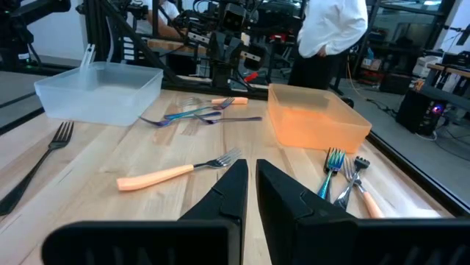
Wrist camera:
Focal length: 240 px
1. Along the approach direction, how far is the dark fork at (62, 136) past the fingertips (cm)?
About 25.6 cm
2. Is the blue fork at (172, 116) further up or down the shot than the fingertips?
Up
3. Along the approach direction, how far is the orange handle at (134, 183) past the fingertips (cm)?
About 15.9 cm
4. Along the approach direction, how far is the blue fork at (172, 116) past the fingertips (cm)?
About 36.8 cm
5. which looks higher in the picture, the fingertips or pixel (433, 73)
Pixel (433, 73)
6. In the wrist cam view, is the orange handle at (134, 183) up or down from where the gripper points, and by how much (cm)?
Down 10.8 cm
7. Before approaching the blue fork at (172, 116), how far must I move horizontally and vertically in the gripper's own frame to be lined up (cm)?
Left 13.7 cm and down 8.6 cm
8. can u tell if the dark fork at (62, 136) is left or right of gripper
Left
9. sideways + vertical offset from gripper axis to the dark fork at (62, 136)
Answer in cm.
Left 28.5 cm and down 8.4 cm
